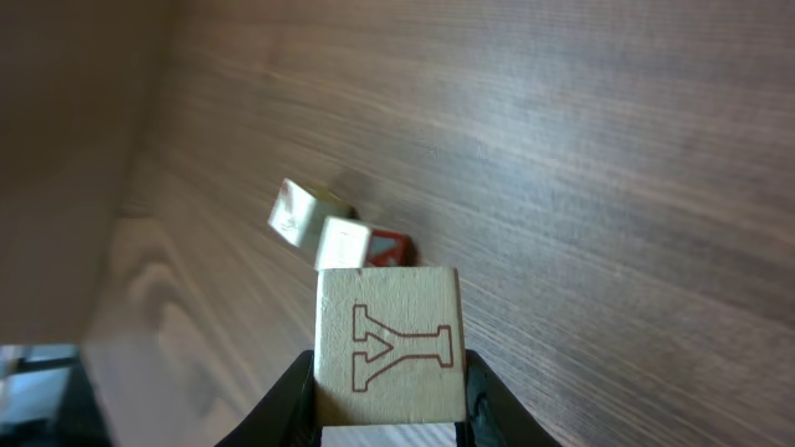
Operator: After rotating the image 180 degrees, would the cube near (360, 246) be shown higher than the whitish block near (390, 370)?
Robot: no
Operator: Would the cube near (360, 246) need a longer hook than the whitish block near (390, 370) to pull it in to the camera?
Robot: yes
